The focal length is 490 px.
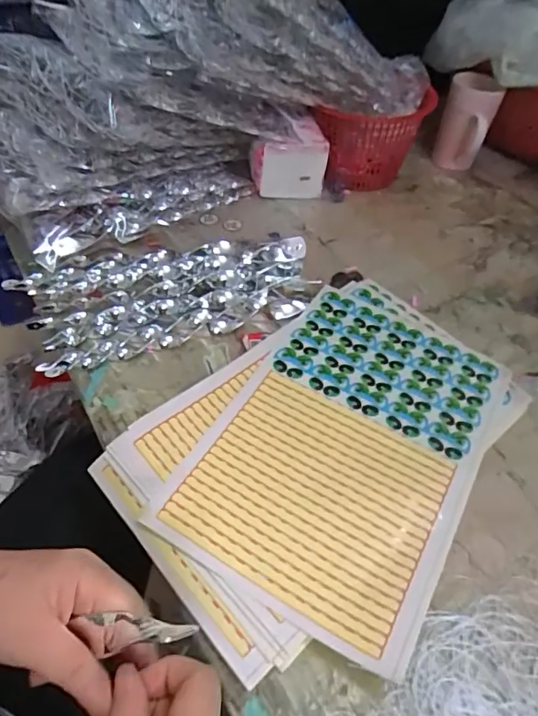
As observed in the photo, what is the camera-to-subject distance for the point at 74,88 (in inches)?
19.95

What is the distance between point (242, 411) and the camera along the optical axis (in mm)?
463

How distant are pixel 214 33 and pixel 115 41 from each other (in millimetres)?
107

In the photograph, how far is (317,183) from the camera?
728mm

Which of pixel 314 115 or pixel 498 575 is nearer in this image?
pixel 498 575

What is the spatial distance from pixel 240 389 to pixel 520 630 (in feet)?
0.96

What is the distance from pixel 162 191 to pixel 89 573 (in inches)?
20.12

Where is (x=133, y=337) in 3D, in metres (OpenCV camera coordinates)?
(-0.144, -0.022, 0.522)

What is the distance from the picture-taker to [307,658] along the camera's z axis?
343 millimetres

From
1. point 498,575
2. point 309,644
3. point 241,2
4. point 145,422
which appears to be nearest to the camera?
point 309,644

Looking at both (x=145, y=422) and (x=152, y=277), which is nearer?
(x=145, y=422)

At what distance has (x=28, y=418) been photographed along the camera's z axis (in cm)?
87.0

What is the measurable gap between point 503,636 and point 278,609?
163mm

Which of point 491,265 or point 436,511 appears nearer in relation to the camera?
point 436,511

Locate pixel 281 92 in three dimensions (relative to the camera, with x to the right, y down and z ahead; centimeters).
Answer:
(1.5, -31.9, 59.4)

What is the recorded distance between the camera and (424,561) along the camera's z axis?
380mm

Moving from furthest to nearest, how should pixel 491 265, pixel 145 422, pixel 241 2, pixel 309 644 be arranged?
pixel 491 265
pixel 241 2
pixel 145 422
pixel 309 644

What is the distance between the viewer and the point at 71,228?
0.61 metres

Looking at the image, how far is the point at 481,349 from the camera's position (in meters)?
0.55

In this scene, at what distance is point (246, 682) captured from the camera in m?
0.33

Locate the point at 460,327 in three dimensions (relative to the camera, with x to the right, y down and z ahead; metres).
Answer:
(0.222, -0.036, 0.574)

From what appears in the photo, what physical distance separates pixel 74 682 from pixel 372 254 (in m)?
0.57

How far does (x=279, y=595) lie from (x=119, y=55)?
0.51 m
